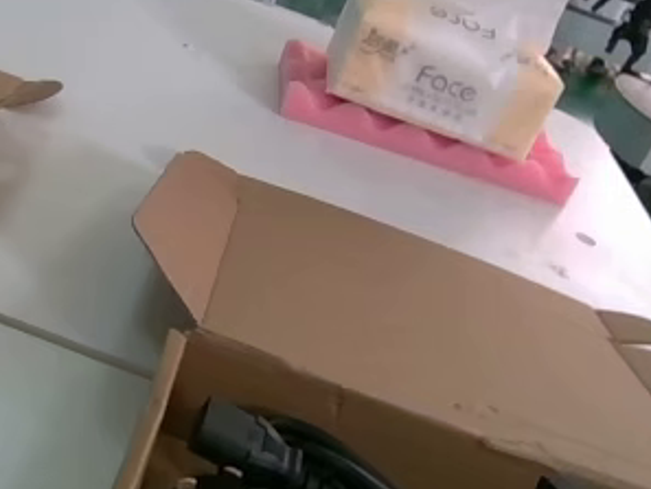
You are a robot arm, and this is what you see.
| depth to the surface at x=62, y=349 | 14.4 in. |
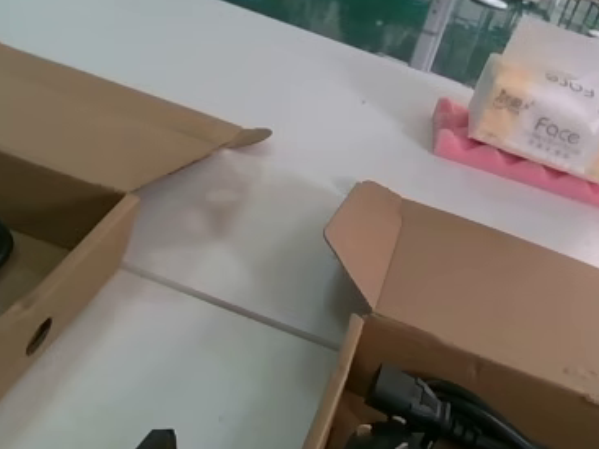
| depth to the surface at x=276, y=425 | 12.8 in. |
